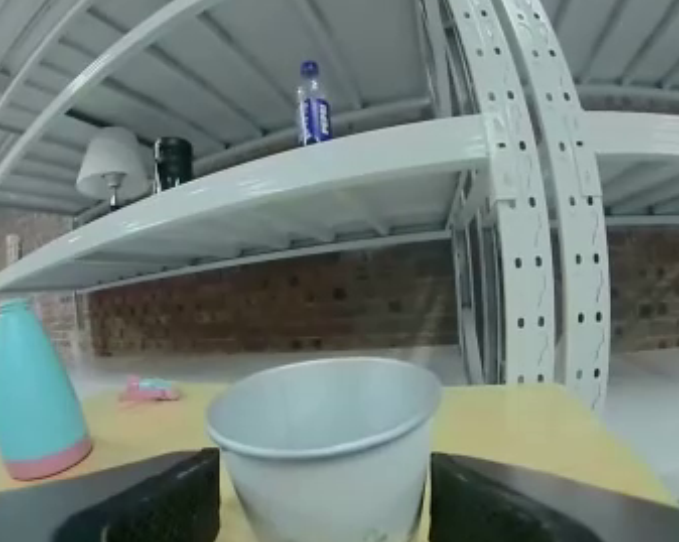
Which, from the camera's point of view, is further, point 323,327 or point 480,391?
point 323,327

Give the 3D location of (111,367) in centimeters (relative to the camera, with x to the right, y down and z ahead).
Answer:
(-97.6, 39.6, 106.7)

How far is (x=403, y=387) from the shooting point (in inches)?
3.76

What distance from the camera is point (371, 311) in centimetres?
99.0

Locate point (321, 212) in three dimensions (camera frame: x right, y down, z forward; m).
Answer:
(-0.032, -0.104, 0.539)

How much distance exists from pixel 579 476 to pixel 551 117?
1.067ft

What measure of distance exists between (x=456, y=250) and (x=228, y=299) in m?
0.850

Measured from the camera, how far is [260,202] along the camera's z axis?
37.9 cm

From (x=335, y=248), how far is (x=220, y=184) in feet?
1.972

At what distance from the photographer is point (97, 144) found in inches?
28.04

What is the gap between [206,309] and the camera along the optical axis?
46.83 inches

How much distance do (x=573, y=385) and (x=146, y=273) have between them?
1455 mm

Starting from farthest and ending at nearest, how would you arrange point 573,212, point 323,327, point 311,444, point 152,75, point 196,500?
point 323,327 → point 152,75 → point 573,212 → point 311,444 → point 196,500

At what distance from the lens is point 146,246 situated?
0.582m

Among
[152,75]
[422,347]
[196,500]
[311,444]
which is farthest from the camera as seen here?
[422,347]

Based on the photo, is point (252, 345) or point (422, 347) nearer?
point (422, 347)

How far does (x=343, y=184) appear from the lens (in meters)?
0.342

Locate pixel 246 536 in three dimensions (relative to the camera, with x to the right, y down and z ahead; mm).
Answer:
(-50, 144, 125)

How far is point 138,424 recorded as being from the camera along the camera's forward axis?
0.868 feet

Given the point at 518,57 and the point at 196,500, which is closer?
the point at 196,500

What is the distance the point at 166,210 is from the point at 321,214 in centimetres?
26.8

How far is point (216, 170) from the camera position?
1212 mm

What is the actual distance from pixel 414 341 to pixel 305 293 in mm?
407
